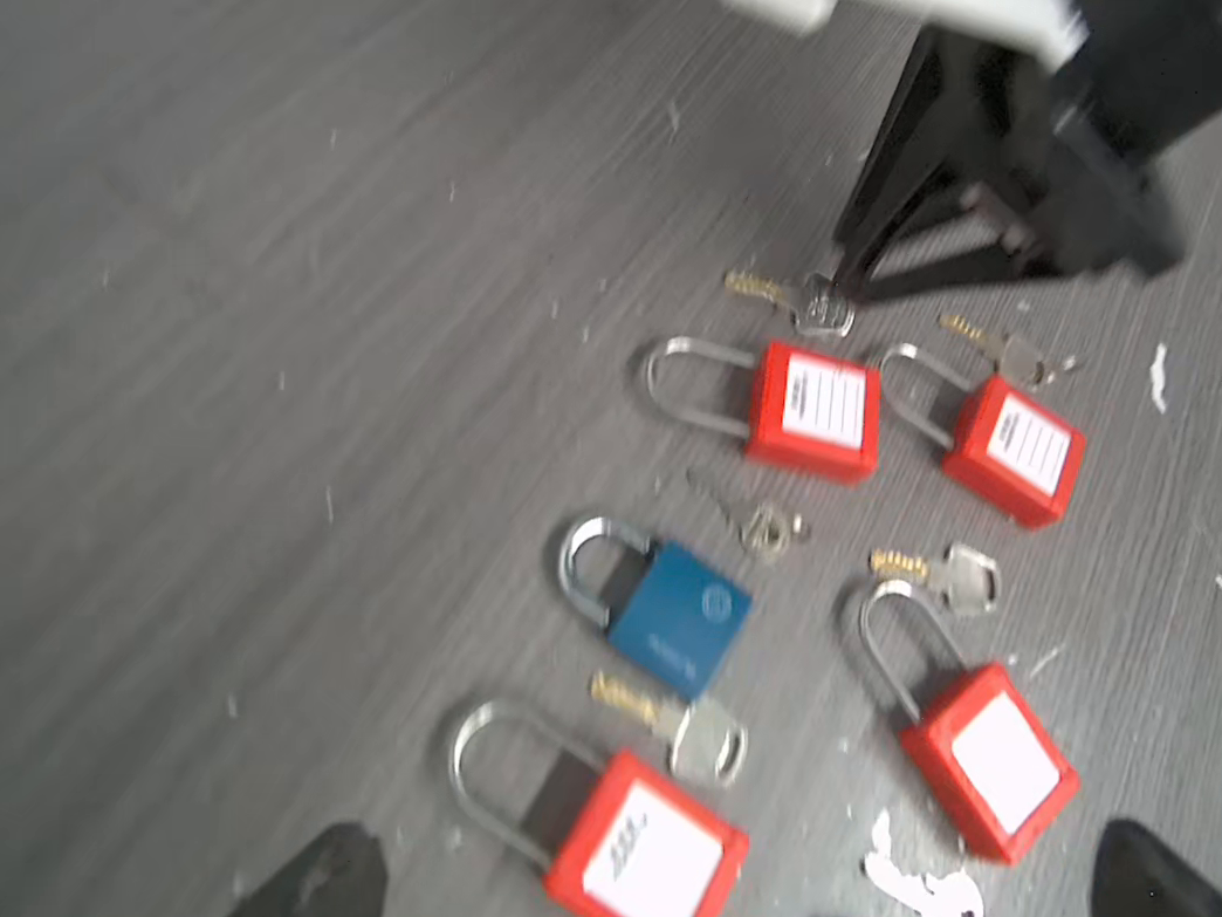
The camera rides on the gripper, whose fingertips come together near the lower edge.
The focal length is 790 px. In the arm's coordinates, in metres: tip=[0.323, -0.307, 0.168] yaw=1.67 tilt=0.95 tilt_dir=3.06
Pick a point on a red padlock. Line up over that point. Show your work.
Red padlock: pixel (645, 868)
Spot straight below the gripper: (597, 857)
Error right in the picture ≈ 0.013 m
Error up in the picture ≈ -0.002 m
Picture right, in the arm's axes = (cos(yaw), sin(yaw)) = (cos(1.67), sin(1.67)) = (-0.099, 0.995)
Picture up, in the arm's axes = (-sin(yaw), cos(yaw)) = (-0.995, -0.099)
Move = error right × picture right + error up × picture up = 0.013 × (-0.099, 0.995) + (-0.002) × (-0.995, -0.099) = (0.001, 0.013) m
Goal = tip + move = (0.323, -0.307) + (0.001, 0.013) = (0.324, -0.294) m
Distance to move = √(0.001² + 0.013²) = 0.013 m
Lined up already (within 0.02 m)? 0.013 < 0.02, so yes
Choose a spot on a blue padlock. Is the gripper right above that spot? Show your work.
Blue padlock: pixel (677, 623)
Spot straight below the gripper: (597, 857)
Error right in the picture ≈ 0.022 m
Error up in the picture ≈ 0.061 m
Picture right, in the arm's axes = (cos(yaw), sin(yaw)) = (cos(1.67), sin(1.67)) = (-0.099, 0.995)
Picture up, in the arm's axes = (-sin(yaw), cos(yaw)) = (-0.995, -0.099)
Move = error right × picture right + error up × picture up = 0.022 × (-0.099, 0.995) + 0.061 × (-0.995, -0.099) = (-0.063, 0.016) m
Goal = tip + move = (0.323, -0.307) + (-0.063, 0.016) = (0.260, -0.291) m
Distance to move = √((-0.063)² + 0.016²) = 0.065 m
Lined up (within 0.02 m)? 0.065 ≥ 0.02, so no
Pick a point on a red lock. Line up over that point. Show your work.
Red lock: pixel (996, 770)
Spot straight below the gripper: (597, 857)
Error right in the picture ≈ 0.126 m
Error up in the picture ≈ 0.022 m
Picture right, in the arm's axes = (cos(yaw), sin(yaw)) = (cos(1.67), sin(1.67)) = (-0.099, 0.995)
Picture up, in the arm's axes = (-sin(yaw), cos(yaw)) = (-0.995, -0.099)
Move = error right × picture right + error up × picture up = 0.126 × (-0.099, 0.995) + 0.022 × (-0.995, -0.099) = (-0.034, 0.123) m
Goal = tip + move = (0.323, -0.307) + (-0.034, 0.123) = (0.289, -0.184) m
Distance to move = √((-0.034)² + 0.123²) = 0.128 m
Lined up already (within 0.02 m)? 0.128 ≥ 0.02, so no
